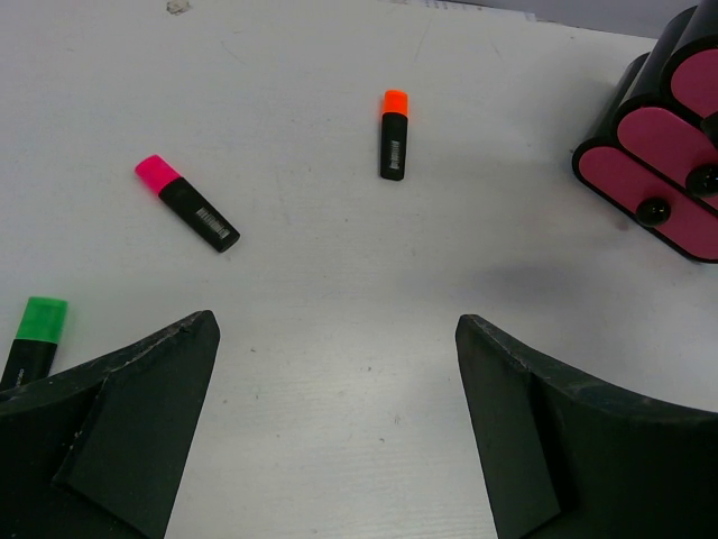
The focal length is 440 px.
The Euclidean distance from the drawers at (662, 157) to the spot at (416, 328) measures 28.8 cm.
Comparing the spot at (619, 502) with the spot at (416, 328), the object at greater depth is the spot at (416, 328).
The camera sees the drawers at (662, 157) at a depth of 41.4 cm.
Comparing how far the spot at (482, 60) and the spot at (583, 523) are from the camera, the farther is the spot at (482, 60).
